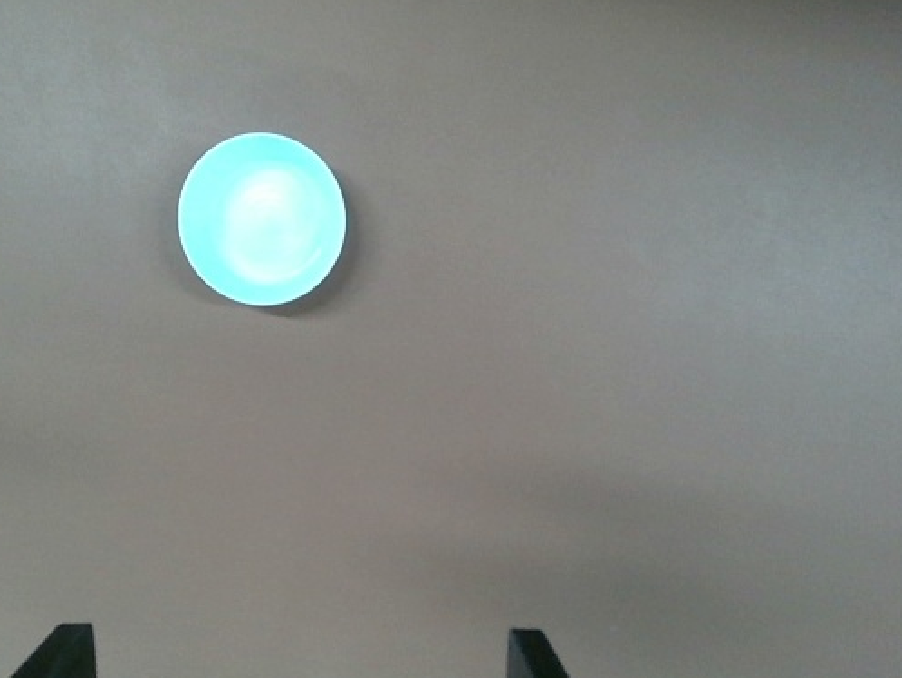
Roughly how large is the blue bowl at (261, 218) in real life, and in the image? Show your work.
Physical span ≈ 12.3 cm
Opposite edges: (261, 133), (261, 305)
Span in the image = 305 - 133 = 172 px
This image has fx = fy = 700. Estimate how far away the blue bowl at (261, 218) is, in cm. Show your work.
Distance from the camera = focal length × physical span / span in the image = 700 × 12.3 / 172 = 50.1 cm
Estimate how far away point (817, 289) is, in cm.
53.6
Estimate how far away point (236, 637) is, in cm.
59.5
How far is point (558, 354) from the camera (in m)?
0.55
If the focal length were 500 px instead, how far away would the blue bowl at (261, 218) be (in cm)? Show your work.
Distance from the camera = focal length × physical span / span in the image = 500 × 12.3 / 172 = 35.8 cm
